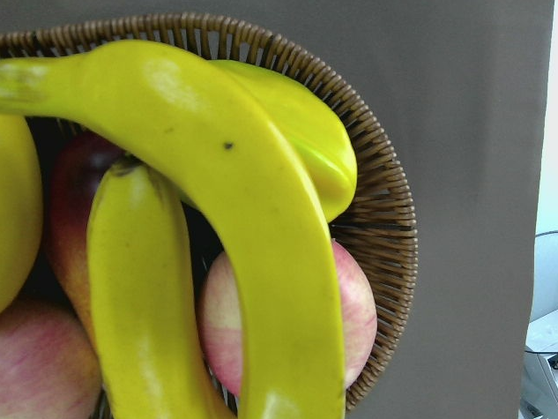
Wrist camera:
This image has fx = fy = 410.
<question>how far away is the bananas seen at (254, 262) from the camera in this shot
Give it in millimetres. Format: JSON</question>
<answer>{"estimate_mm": 126}</answer>
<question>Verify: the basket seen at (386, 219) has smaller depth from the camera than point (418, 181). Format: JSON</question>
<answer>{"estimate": true}</answer>
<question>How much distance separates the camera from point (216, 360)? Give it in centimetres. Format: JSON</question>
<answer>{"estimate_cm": 17.0}</answer>
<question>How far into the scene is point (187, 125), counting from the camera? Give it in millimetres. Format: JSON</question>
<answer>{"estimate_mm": 121}</answer>
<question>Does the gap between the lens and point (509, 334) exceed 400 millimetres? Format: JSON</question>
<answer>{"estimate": false}</answer>
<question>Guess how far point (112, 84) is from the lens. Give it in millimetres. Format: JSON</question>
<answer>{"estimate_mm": 122}</answer>
